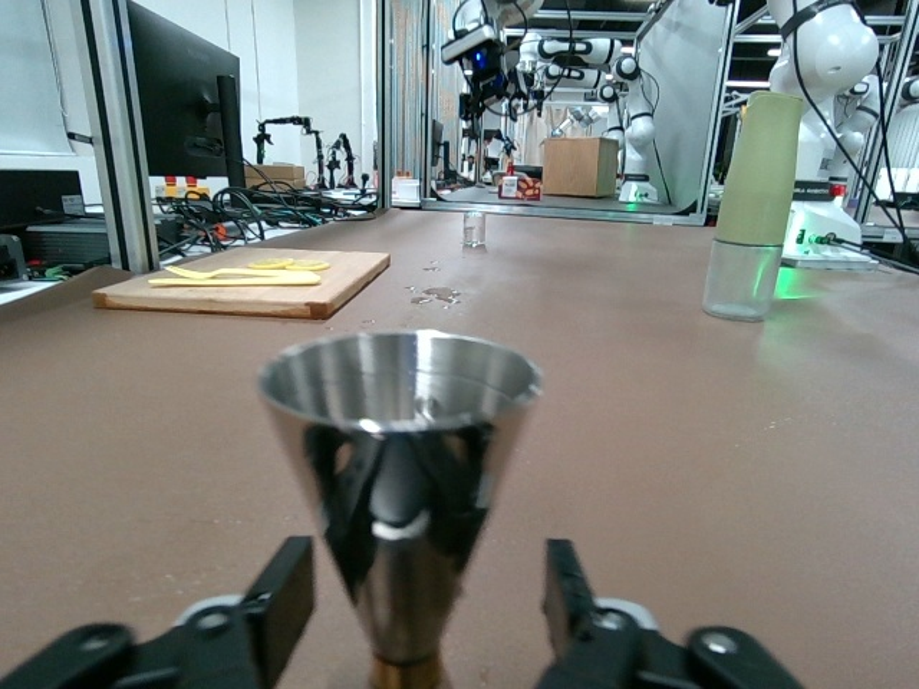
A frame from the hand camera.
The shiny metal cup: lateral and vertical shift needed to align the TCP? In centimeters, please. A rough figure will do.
left 0 cm / up 4 cm

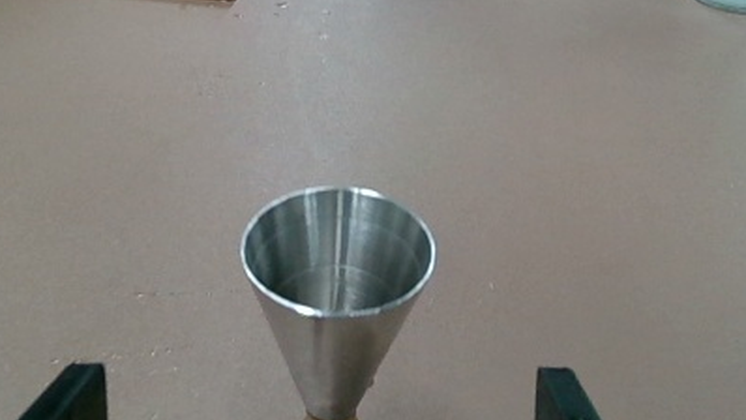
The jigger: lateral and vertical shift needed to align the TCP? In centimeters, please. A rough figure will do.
right 0 cm / up 2 cm

